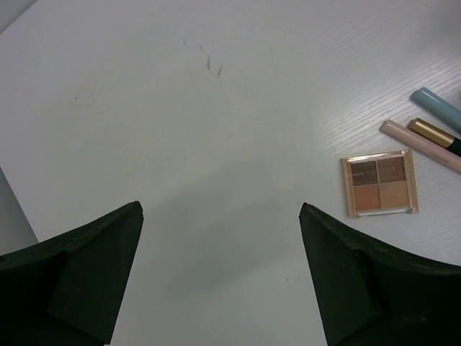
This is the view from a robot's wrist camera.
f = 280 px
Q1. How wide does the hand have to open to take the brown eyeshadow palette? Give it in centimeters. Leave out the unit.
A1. 6.8

